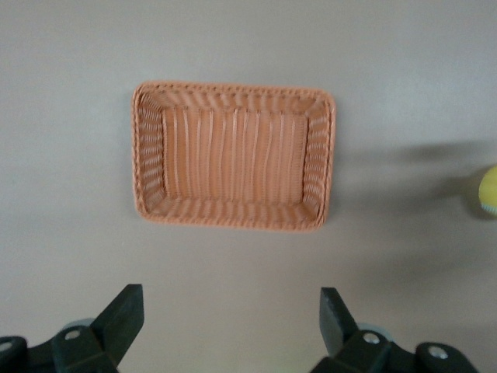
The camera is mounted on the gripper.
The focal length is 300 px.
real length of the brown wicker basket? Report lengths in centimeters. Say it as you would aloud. thirty-four centimetres
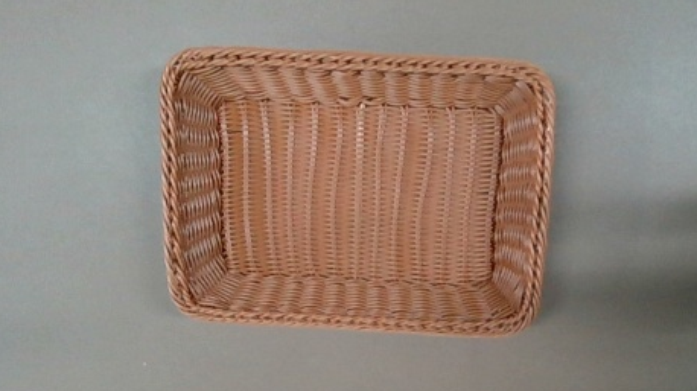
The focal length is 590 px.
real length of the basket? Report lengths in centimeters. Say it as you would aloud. thirty-four centimetres
